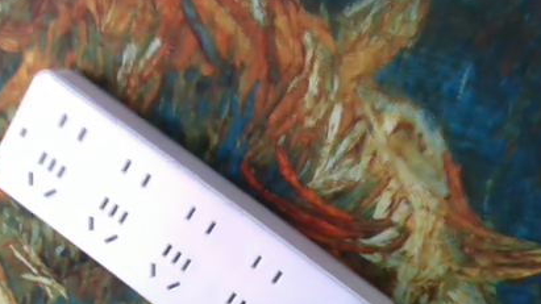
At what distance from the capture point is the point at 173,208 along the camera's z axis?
0.307 metres

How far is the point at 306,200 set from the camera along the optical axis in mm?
317

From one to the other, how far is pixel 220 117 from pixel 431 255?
132 millimetres

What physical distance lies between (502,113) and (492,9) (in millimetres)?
49

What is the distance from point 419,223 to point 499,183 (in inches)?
1.72

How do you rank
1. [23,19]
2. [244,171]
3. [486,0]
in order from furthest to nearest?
[23,19] → [244,171] → [486,0]

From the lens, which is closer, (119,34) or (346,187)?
(346,187)

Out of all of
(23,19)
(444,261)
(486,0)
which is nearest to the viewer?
(486,0)

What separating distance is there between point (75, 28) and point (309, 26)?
0.133m

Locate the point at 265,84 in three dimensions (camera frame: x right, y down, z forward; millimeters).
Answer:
(-3, -35, 313)

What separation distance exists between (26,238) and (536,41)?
0.305m

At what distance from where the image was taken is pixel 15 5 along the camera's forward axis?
34.6 cm

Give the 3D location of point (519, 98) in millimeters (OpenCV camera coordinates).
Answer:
(118, -26, 280)

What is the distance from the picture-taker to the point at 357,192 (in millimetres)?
308

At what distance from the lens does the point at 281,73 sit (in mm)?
309

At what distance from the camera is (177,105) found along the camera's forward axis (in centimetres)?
32.8

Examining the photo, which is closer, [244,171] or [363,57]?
[363,57]

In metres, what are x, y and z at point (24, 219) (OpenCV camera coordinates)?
(-0.149, 0.041, 0.367)

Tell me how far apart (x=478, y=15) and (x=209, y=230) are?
168 millimetres

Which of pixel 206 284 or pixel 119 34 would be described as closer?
pixel 206 284

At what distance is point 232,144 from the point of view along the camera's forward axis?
323mm

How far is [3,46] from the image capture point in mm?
352

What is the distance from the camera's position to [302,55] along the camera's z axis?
12.01 inches
